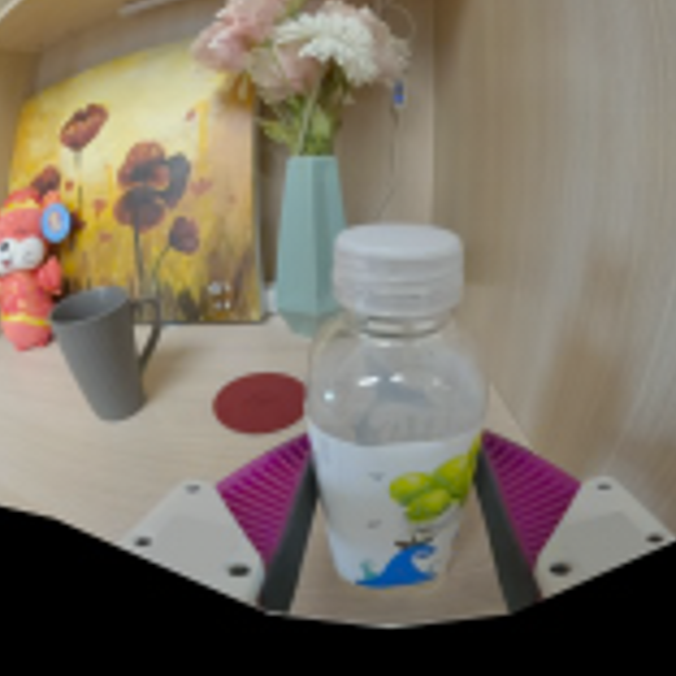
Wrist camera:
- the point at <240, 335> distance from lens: 462 millimeters.
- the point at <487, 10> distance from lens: 235 millimeters.
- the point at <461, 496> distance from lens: 134 millimeters.
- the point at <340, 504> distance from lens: 135 millimeters.
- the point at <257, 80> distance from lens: 328 millimeters.
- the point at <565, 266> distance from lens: 206 millimeters.
